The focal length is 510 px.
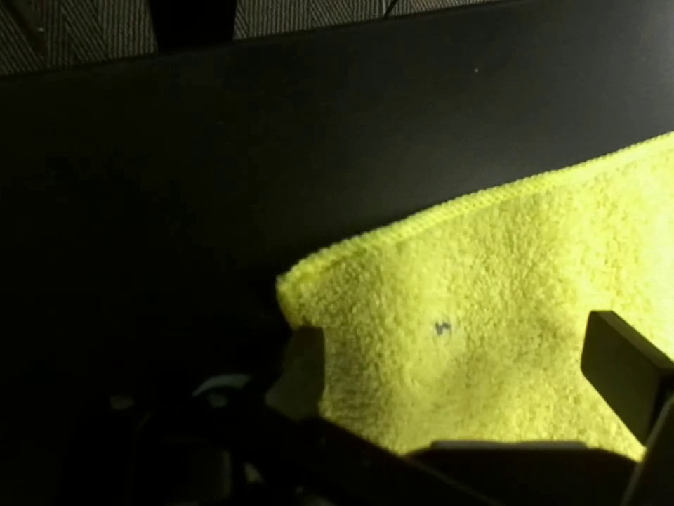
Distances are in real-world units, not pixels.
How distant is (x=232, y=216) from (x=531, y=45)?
0.12 metres

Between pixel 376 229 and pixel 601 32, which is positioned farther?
pixel 601 32

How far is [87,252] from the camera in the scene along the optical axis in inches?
5.47

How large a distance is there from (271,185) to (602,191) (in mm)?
113

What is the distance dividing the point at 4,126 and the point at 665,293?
211mm

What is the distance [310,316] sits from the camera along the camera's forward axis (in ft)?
0.49

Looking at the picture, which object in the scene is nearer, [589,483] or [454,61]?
[589,483]

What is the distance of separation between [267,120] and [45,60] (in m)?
0.86

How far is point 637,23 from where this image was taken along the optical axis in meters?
0.18

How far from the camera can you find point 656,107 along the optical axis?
0.18m

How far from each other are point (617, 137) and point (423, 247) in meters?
0.09

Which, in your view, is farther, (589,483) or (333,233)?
(333,233)

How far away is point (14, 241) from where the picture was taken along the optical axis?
5.31 inches

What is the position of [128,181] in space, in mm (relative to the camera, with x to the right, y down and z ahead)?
(-57, -19, 142)

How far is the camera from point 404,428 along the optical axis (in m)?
0.15

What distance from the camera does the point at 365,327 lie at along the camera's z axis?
153mm

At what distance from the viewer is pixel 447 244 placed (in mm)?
161

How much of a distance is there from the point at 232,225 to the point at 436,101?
7.5cm

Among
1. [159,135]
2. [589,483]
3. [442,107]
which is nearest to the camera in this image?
[589,483]

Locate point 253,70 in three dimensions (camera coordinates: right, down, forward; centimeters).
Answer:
(-2.4, -5.3, 15.1)

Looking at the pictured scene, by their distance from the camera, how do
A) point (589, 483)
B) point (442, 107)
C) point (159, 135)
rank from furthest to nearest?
point (442, 107), point (159, 135), point (589, 483)

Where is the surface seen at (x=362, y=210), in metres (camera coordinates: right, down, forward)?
(0.008, -0.013, 0.157)

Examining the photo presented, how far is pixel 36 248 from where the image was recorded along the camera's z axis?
0.14 metres
